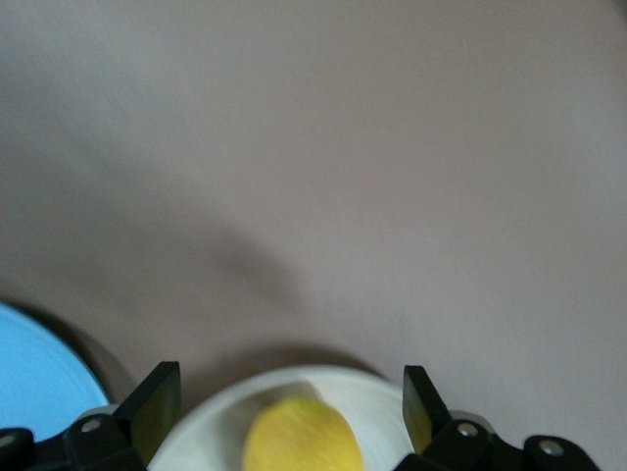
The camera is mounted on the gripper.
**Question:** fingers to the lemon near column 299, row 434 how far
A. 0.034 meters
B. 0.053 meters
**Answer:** A

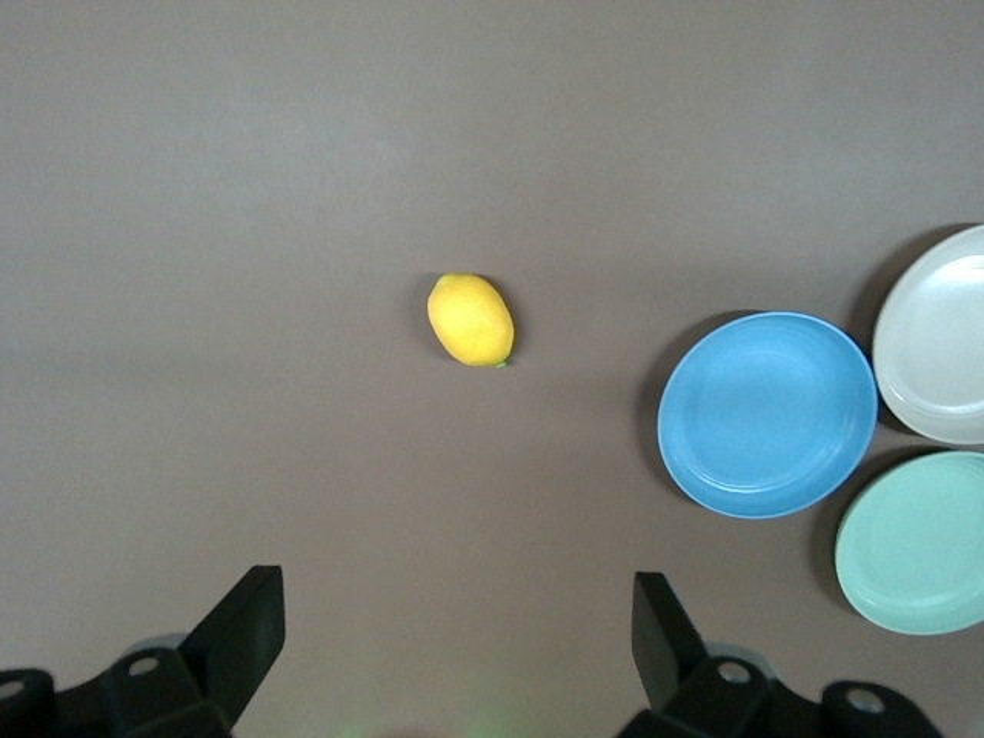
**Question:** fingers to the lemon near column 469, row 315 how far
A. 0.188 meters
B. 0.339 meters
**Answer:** B

